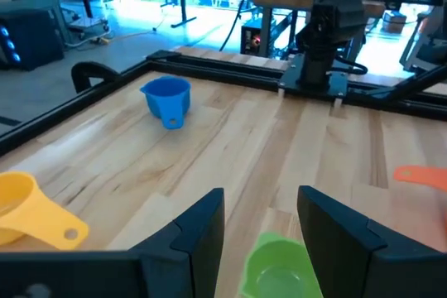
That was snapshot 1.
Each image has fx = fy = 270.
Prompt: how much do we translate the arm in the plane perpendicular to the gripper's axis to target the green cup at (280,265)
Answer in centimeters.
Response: Right 2.9 cm, down 11.9 cm

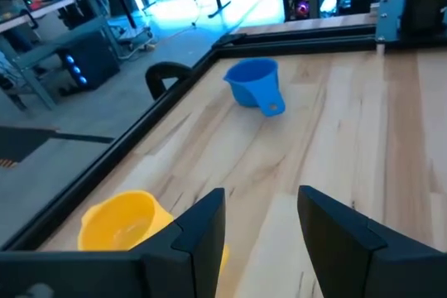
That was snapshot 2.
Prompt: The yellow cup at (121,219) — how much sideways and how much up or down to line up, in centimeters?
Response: Left 12.4 cm, down 10.0 cm

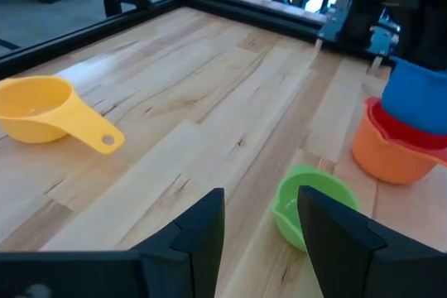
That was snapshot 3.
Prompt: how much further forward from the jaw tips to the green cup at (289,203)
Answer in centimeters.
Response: 10.7 cm

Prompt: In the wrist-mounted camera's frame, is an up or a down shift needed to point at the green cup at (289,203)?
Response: Down

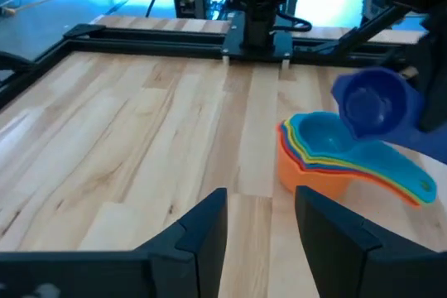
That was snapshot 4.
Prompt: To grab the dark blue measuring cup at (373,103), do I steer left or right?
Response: Right

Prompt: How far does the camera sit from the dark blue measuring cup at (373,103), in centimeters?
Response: 21.2 cm

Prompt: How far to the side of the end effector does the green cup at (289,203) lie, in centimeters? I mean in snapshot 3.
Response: Right 3.6 cm

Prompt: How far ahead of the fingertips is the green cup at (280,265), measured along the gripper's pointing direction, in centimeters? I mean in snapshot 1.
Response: 9.1 cm

